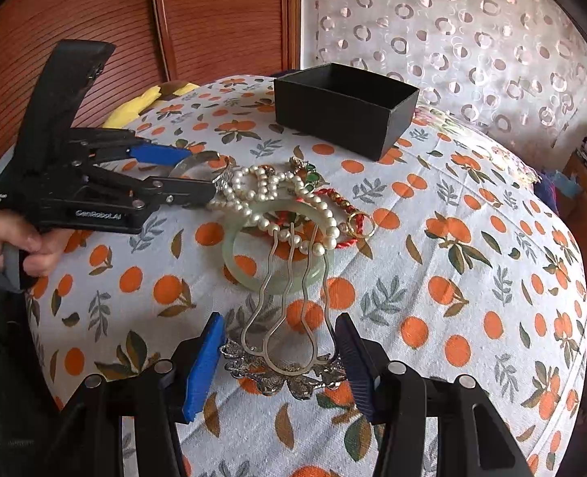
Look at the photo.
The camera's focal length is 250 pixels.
nearer the camera, the spot at pixel (241, 372) or the spot at pixel (252, 95)	the spot at pixel (241, 372)
the silver hair comb at (269, 383) z distance from camera	0.10 meters
the spot at pixel (190, 440) camera depth	0.09 meters
d(the spot at pixel (85, 352), the spot at pixel (377, 430))	0.18 meters
deeper of the spot at pixel (286, 174) and the spot at pixel (377, 430)	the spot at pixel (286, 174)
